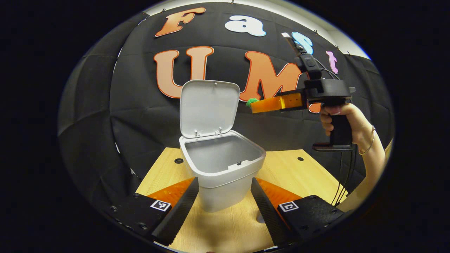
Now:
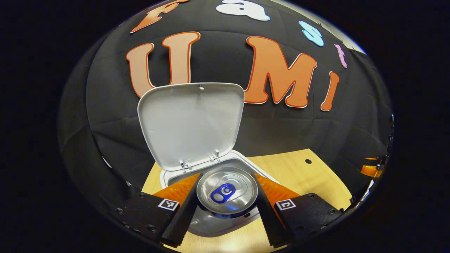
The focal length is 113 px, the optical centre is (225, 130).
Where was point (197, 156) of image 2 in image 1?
[206, 130]
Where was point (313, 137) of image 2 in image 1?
[304, 137]
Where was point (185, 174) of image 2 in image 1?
[197, 141]
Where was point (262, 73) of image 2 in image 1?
[256, 79]
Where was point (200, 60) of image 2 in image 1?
[212, 69]
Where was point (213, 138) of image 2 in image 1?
[219, 118]
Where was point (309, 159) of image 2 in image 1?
[301, 157]
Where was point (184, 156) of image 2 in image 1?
[198, 128]
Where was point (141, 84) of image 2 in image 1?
[166, 82]
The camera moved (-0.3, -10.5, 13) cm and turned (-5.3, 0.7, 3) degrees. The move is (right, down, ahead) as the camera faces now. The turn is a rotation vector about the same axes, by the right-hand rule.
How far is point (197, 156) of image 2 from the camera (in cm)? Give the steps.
Match in image 1: (206, 130)
Lens distortion: too large to triangulate
Depth ≈ 26.6 cm
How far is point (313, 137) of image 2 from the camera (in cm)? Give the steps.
Match in image 1: (304, 137)
Lens distortion: too large to triangulate
Depth ≈ 67.8 cm
